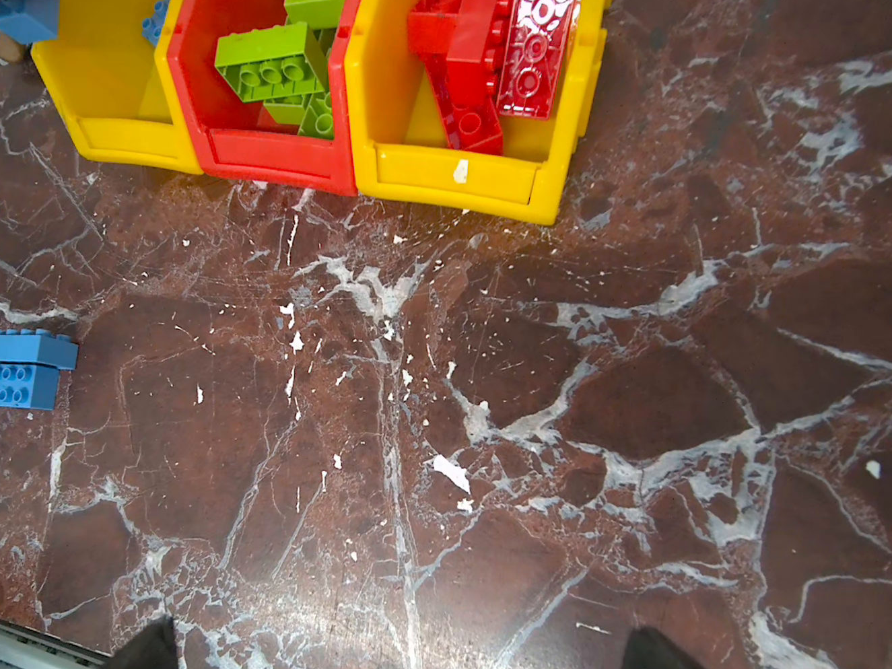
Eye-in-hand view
Determine how far the end effector tips are from the small green brick seen at <268, 62>.
=> ~12.5in
Give the straight-line distance between the red plastic bin seen at <242, 150> and the tool tip.
=> ~11.8in
How far forward, along the gripper's axis, is the side-lying blue brick seen at <8, 385> from the tips of the jaws?
=> ~10.4in
Estimate the left/right move needed to align the gripper with the side-lying blue brick seen at <8, 385>.
=> 11.8in to the left
